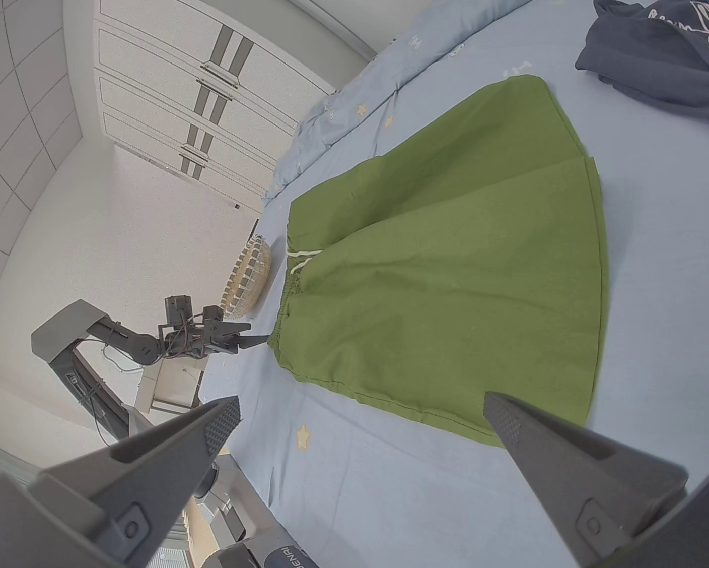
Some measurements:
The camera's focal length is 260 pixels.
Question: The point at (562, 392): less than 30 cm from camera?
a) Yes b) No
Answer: a)

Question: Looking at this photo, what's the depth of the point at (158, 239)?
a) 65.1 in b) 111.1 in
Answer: b)

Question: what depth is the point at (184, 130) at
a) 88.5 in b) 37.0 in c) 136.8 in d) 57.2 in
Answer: d)

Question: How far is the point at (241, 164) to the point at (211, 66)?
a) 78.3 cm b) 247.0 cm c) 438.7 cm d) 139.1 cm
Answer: a)

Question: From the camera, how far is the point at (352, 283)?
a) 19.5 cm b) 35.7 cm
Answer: b)

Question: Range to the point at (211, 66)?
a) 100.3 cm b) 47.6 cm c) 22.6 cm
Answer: a)

